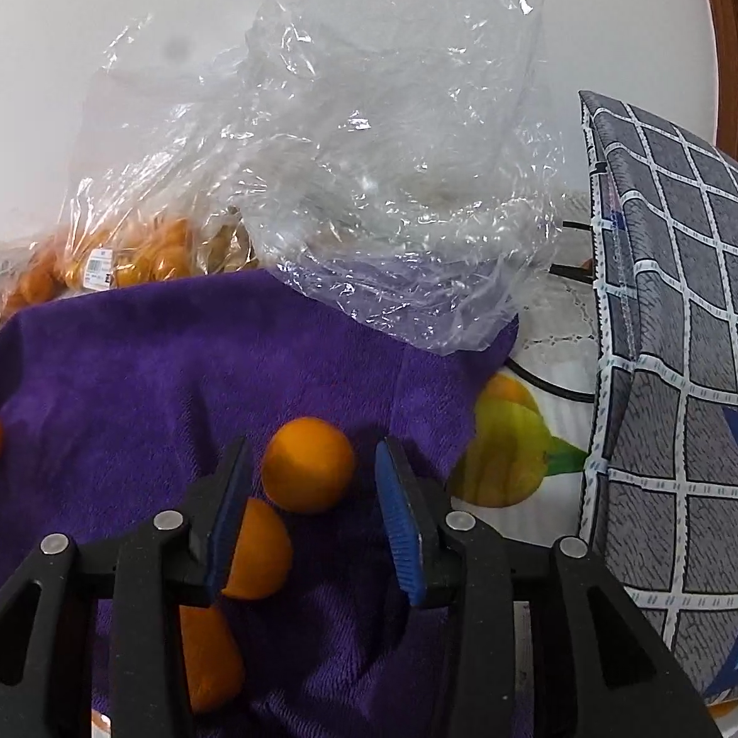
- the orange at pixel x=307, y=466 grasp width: 2.9 centimetres
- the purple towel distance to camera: 20.9 centimetres
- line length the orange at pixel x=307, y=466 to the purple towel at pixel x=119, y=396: 14.8 centimetres
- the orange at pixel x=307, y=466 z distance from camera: 11.5 centimetres
